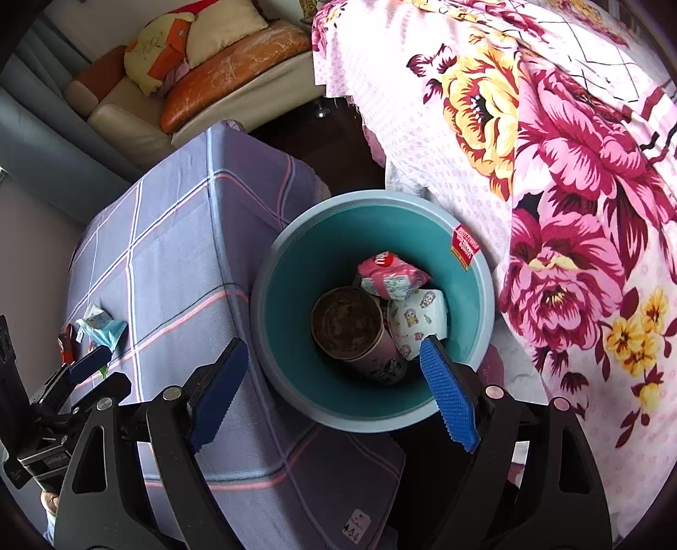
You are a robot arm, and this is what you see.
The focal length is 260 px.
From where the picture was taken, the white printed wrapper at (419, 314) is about 337 mm away.
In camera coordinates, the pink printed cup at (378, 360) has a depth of 319 mm.
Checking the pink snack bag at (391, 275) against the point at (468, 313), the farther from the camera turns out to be the pink snack bag at (391, 275).
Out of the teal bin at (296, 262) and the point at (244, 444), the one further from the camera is the teal bin at (296, 262).
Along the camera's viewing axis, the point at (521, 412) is 61 mm out.
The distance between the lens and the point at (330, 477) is 208 mm.
